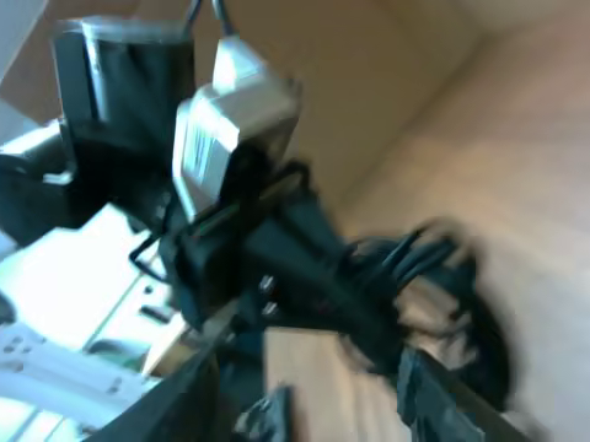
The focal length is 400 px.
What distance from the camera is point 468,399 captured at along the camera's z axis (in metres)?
0.066

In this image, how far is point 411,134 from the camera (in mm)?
837

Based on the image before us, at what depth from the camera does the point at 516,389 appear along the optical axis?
12.07 inches

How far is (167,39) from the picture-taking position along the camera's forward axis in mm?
207

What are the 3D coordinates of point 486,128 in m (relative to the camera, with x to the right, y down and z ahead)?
(0.294, -0.143, 0.595)

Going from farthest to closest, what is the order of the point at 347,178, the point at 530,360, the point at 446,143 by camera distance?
1. the point at 347,178
2. the point at 446,143
3. the point at 530,360

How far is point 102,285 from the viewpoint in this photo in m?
2.465

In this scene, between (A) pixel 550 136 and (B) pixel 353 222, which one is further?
(B) pixel 353 222

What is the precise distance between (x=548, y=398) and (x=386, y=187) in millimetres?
524

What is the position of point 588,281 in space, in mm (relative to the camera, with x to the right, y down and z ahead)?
(240, 50, 312)

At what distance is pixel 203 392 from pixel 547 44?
28.53 inches

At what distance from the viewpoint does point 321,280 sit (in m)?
0.176

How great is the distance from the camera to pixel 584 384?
0.269m

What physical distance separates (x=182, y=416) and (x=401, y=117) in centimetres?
89.2

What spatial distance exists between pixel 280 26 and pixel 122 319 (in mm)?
2192

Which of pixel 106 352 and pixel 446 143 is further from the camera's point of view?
pixel 106 352

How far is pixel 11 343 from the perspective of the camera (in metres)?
0.386

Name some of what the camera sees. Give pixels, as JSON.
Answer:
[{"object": "cables", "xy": [441, 276]}]
